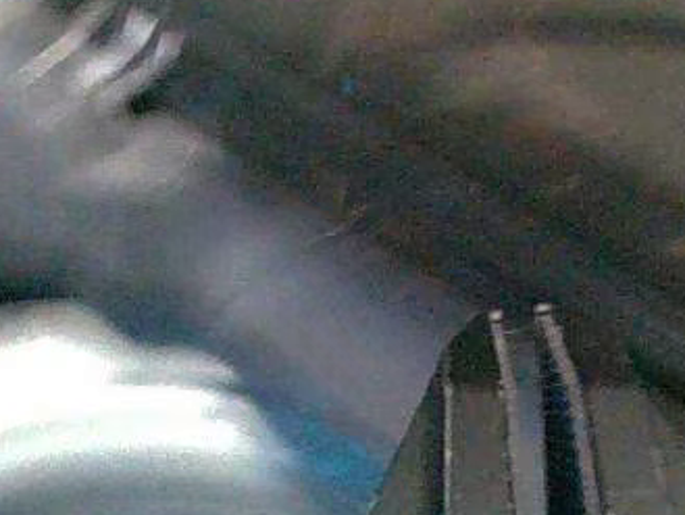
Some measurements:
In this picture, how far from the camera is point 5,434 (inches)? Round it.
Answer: 14 in
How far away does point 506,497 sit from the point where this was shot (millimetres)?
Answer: 72 mm
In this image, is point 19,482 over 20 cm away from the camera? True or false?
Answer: True
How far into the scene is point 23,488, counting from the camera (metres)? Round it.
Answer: 0.38 m
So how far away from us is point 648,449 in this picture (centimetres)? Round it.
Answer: 7 cm
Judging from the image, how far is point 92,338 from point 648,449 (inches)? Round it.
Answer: 13 in
